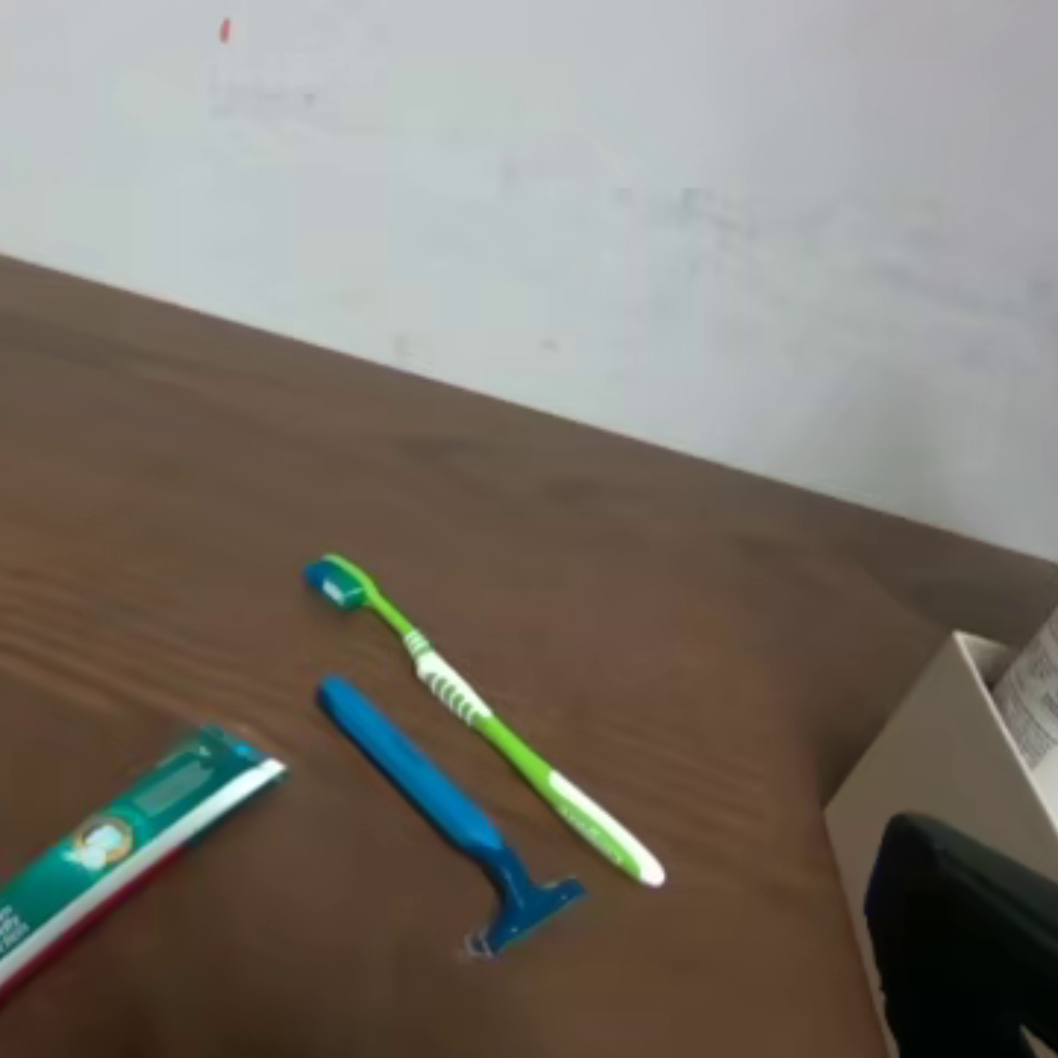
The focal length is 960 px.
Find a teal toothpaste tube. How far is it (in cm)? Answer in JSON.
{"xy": [216, 768], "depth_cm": 29.8}
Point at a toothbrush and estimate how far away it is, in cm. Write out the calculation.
Position in the image: (333, 574)
Edges: (320, 562), (662, 881)
Apparent size = √((662 − 320)² + (881 − 562)²) = 468 px
Real size ≈ 18.0 cm
Distance from the camera = focal length × real size / apparent size = 960 × 18.0 / 468 = 36.9 cm
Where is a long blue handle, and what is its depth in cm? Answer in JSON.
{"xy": [365, 724], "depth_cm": 33.1}
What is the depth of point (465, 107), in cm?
53.2
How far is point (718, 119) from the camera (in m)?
0.52
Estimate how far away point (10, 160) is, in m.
0.59
